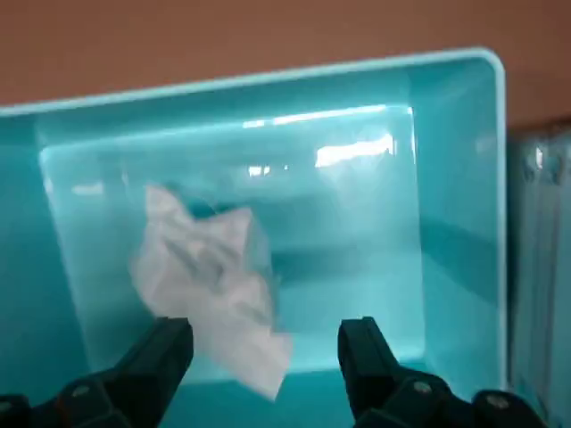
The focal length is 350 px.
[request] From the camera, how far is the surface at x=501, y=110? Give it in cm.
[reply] 16
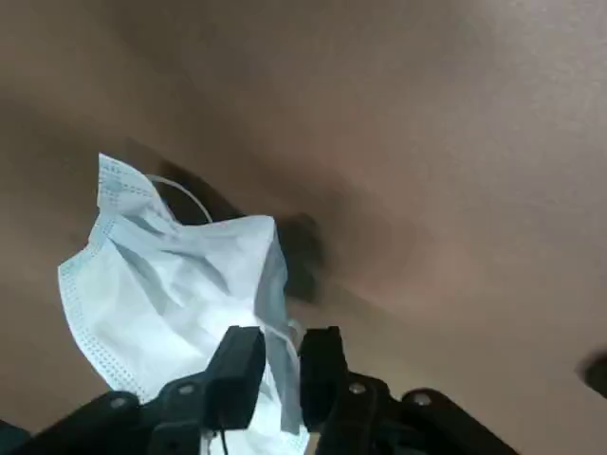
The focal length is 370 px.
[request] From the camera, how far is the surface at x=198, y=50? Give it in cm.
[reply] 14
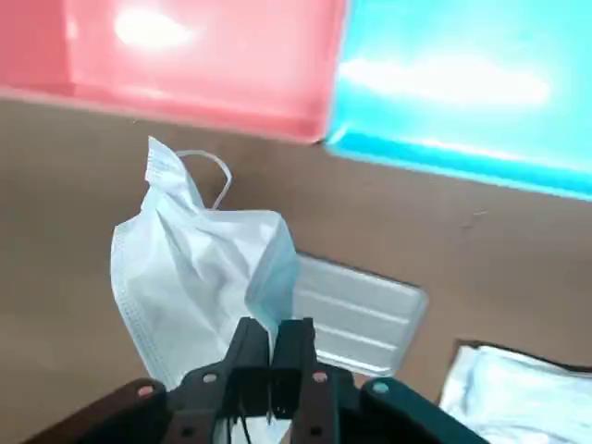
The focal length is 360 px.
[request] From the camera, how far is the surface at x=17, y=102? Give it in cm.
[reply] 44
